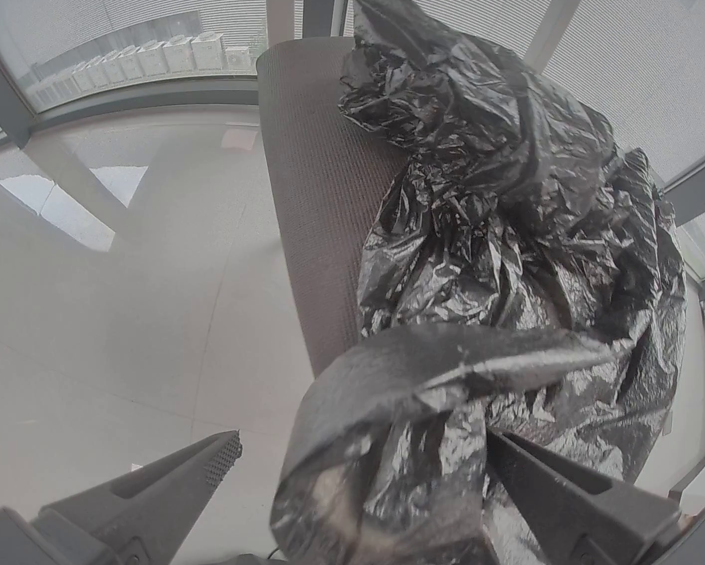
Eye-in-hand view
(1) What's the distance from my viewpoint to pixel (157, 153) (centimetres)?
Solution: About 63.7 cm
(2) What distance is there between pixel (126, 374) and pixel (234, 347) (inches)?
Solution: About 10.9 in
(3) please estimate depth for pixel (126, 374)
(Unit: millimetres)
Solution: About 440 mm
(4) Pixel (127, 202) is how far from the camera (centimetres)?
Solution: About 57.5 cm
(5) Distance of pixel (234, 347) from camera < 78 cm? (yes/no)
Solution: Yes
